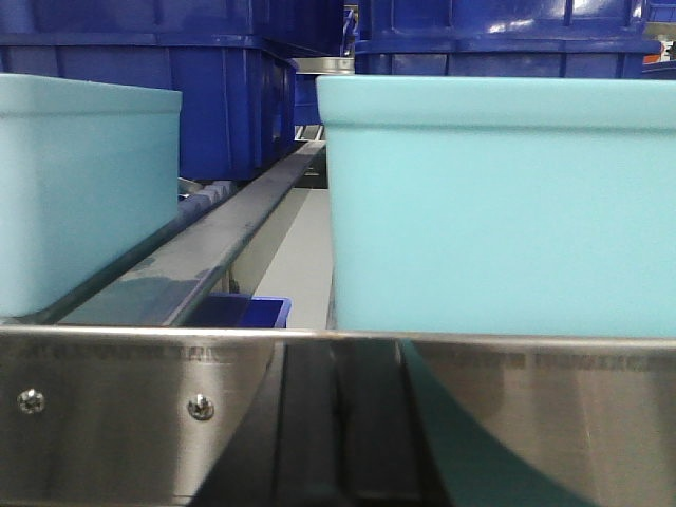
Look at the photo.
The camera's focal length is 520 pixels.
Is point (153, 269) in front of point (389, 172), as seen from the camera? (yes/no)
No.
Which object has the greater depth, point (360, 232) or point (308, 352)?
Point (360, 232).
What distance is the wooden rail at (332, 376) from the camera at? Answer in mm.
Not in frame.
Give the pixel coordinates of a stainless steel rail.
(127, 412)
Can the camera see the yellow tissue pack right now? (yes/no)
No.
